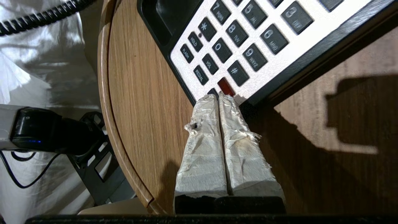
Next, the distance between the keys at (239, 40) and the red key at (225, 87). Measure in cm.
3.2
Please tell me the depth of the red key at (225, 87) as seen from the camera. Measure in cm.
14.0
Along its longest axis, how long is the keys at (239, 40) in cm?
1.5
